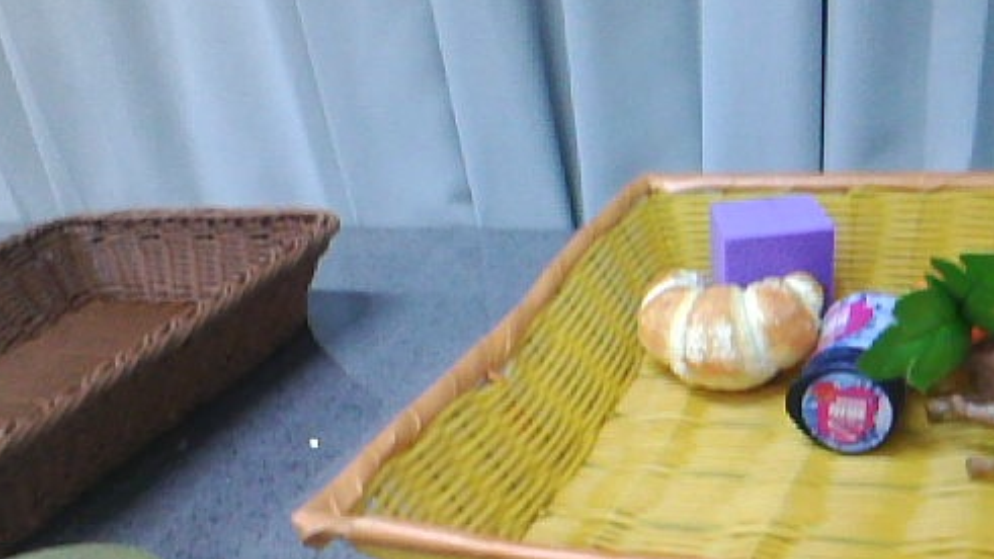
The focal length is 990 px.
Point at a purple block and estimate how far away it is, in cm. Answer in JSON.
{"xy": [766, 235], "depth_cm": 53.0}
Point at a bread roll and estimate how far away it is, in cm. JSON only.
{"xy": [725, 337], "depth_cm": 49.0}
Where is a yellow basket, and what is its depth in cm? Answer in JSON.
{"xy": [559, 468], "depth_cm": 46.1}
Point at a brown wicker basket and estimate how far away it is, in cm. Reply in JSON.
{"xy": [110, 321], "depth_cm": 68.0}
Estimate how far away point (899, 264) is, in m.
0.592
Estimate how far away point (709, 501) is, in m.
0.436
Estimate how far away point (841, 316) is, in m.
0.483
